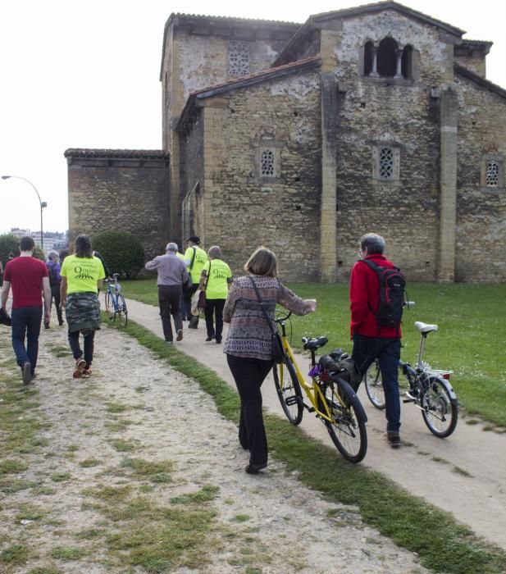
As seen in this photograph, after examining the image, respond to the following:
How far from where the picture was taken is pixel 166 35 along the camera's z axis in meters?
30.7

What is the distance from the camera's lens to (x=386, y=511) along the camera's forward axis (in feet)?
13.0

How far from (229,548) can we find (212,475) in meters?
1.23

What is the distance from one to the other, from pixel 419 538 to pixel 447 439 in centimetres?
208

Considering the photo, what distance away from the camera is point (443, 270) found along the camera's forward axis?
914 inches

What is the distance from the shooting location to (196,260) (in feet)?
41.8

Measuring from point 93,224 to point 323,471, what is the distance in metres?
26.1

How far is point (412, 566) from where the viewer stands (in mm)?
3350

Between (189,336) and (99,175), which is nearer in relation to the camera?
(189,336)

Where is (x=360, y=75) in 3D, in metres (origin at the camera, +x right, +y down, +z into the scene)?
(3.94, -7.75, 22.45)

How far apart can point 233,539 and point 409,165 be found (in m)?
21.4

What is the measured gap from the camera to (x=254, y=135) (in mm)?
21719

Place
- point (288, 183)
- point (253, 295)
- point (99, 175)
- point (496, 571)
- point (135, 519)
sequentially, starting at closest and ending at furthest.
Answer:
point (496, 571) → point (135, 519) → point (253, 295) → point (288, 183) → point (99, 175)

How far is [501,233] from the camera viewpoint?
24.2 metres

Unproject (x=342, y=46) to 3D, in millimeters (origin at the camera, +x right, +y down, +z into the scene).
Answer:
(3232, -8701, 22125)

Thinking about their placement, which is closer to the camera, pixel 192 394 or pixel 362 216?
pixel 192 394

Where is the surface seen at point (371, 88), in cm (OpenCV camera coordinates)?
(436, -731, 2259)

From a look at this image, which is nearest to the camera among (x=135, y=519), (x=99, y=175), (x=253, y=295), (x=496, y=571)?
(x=496, y=571)

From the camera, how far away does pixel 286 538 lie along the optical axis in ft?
12.1

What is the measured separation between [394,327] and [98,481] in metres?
2.78

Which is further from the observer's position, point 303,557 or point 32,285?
point 32,285

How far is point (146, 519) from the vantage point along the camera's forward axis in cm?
395

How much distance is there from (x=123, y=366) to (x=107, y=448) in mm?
3715
